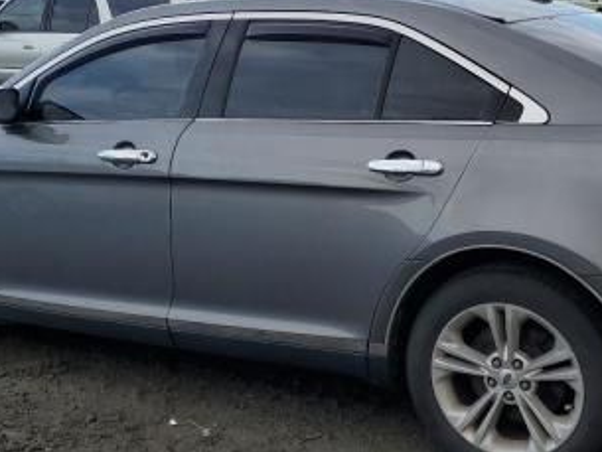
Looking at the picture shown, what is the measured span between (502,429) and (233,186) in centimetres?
130

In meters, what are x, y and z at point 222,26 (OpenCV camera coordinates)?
(-0.31, -0.78, 4.23)

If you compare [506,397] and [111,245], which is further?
[111,245]

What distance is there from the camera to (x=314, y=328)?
3.85 m

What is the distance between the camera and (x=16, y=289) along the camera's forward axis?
15.4ft

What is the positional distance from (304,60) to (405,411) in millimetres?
1431

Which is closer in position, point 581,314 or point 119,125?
point 581,314

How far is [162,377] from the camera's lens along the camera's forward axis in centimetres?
469

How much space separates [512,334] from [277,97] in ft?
4.15

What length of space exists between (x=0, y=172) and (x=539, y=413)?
2.52m

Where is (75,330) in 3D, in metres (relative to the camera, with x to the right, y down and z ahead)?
(-0.94, 0.44, 4.56)

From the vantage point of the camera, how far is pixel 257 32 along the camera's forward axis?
13.5 feet

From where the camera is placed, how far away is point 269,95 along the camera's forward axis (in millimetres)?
4024

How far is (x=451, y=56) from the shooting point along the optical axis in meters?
3.65

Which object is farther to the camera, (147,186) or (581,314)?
(147,186)

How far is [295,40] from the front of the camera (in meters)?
4.02

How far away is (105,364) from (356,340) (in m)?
1.57

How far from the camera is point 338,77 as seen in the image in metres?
3.88

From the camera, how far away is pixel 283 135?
12.7ft

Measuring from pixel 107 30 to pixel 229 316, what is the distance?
1.36 meters

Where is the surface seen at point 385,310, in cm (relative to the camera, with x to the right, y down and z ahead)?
(29, 29, 366)
